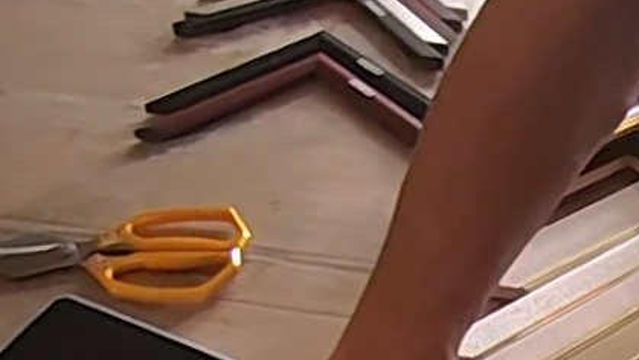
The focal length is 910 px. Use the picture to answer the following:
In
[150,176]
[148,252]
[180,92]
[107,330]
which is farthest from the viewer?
[180,92]

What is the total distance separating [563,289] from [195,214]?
0.298 metres

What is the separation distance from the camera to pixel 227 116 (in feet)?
2.844

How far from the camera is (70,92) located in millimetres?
934

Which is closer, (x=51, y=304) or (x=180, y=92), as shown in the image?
(x=51, y=304)

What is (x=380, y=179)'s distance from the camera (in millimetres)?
770

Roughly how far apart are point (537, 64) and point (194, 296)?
0.378 m

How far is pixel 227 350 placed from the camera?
2.059 feet

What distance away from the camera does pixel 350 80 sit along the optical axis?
0.880 m

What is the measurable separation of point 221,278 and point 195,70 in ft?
1.070

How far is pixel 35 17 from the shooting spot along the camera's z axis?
1.049m

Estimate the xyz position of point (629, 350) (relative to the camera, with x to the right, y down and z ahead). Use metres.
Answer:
(0.203, 0.112, 0.582)

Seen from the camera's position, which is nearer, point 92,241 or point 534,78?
point 534,78

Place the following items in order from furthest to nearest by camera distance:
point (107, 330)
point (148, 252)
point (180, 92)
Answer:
1. point (180, 92)
2. point (148, 252)
3. point (107, 330)

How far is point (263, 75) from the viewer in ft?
2.946

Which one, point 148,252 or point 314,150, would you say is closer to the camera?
point 148,252

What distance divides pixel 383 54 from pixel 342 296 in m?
0.325

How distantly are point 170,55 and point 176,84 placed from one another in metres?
0.054

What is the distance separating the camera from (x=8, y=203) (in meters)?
0.786

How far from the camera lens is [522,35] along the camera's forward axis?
36.5 cm

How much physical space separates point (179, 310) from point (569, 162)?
367 mm

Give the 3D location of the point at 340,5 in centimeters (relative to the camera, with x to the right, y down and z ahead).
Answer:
(2.4, -19.2, 101.9)

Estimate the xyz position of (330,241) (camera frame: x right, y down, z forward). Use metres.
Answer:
(0.008, 0.048, 0.714)
